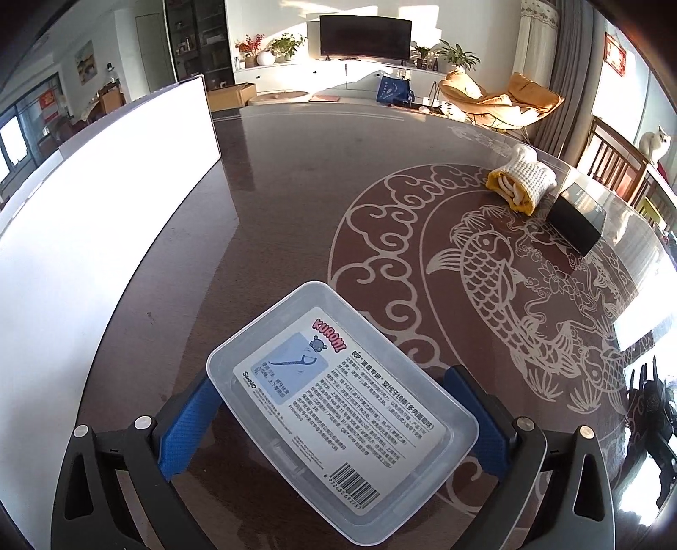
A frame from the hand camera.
> What's the range from the camera to point column 537, row 268? Roughly is fine.
15 cm.
> Tell me how far into the scene point column 204, row 282 sits, measured from the camera. Roughly is fine.
15 cm.
> Depth reading at point column 532, row 401? Roughly is fine.
10 cm.
> Point column 166, row 196 is how far from the camera? Roughly is fine.
17 cm.
> What is the distance between the camera and point column 400, row 221? Roughly is fine.
17 cm.
> Please identify which of point column 172, row 316 and point column 463, row 171 is nearest the camera.
Point column 172, row 316.
